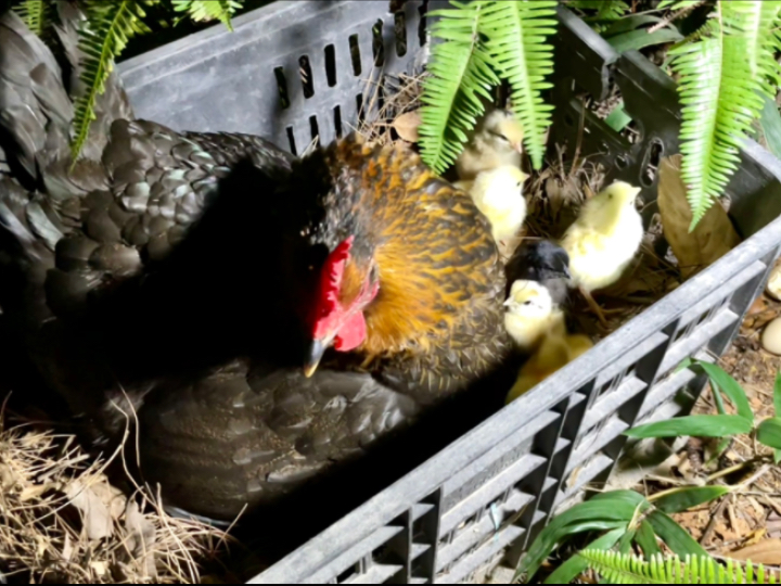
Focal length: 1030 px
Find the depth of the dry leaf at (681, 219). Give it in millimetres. 746 millimetres.
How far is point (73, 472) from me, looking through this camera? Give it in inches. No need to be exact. 30 inches.
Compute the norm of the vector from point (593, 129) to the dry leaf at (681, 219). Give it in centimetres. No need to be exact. 11 centimetres.
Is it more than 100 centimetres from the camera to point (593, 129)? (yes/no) No.
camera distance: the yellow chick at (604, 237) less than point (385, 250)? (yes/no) No.
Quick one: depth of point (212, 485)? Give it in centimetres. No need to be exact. 68 centimetres.
